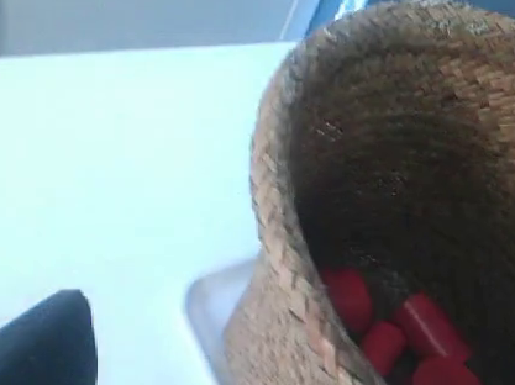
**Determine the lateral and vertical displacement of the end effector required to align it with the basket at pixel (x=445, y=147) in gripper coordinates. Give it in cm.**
Move the gripper 8.9 centimeters right and 5.7 centimeters down.

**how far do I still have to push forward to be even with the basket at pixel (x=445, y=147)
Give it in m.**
About 0.286 meters.

